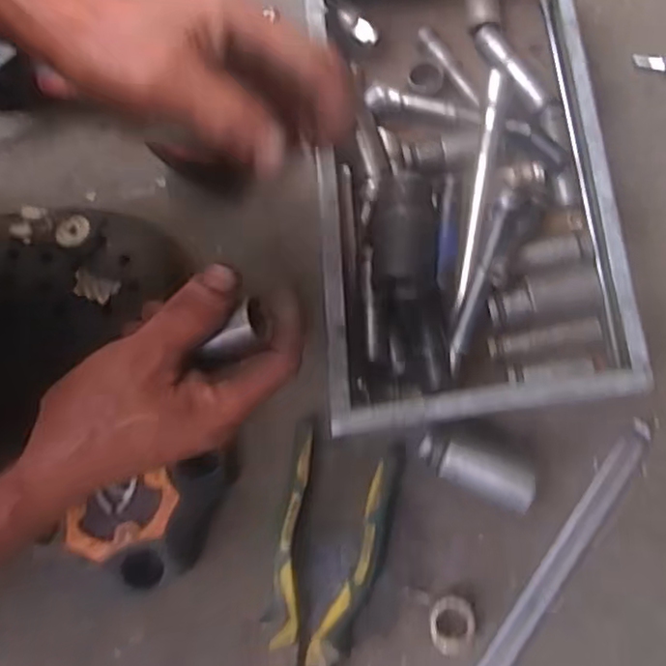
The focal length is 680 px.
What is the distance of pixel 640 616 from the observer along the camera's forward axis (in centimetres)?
46.2

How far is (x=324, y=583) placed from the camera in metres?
0.49

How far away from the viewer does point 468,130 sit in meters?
0.48

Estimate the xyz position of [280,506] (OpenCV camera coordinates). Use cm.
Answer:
(-2.8, 10.7, 48.2)

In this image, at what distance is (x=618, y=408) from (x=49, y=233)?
0.41m

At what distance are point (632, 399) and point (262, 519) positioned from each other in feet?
0.87

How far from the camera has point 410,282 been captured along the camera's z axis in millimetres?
436

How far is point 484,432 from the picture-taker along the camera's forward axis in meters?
0.46

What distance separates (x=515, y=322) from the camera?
465mm

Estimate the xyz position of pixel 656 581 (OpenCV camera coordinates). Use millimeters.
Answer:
(223, 163, 464)

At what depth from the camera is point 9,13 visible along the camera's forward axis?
283 millimetres

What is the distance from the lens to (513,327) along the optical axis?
0.47 metres

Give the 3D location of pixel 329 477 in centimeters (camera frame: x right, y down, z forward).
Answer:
(0.3, 9.4, 50.0)

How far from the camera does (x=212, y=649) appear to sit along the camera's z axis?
479 mm
